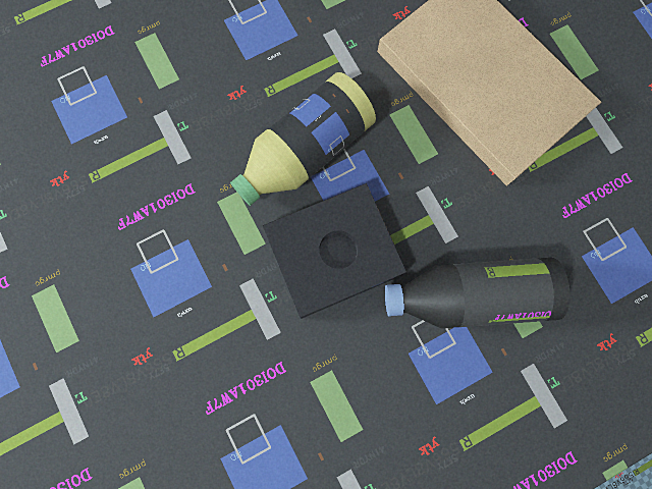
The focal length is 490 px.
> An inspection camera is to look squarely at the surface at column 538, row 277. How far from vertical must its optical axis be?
About 18°
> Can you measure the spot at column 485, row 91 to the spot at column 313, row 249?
About 24.9 cm
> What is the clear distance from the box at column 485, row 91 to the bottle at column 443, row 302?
About 8.4 cm
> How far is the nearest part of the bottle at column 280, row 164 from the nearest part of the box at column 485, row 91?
About 6.9 cm
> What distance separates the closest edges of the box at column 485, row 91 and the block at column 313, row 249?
About 12.0 cm
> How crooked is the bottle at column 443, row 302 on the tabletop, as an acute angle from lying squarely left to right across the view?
About 4°
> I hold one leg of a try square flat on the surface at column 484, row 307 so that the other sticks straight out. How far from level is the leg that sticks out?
About 63°
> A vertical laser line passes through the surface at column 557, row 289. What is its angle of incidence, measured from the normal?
About 6°
